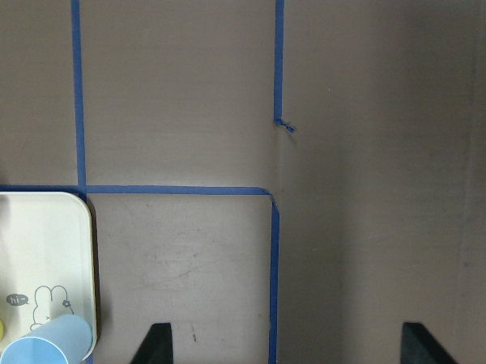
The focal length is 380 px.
I need to move sideways to line up with the blue cup, and the move is 28.4 cm left.
Measured along the approach axis, the fingertips are short of the blue cup by 28.3 cm.
The TCP, moving up or down in the tool frame to center on the blue cup, needs to go 17.7 cm down.
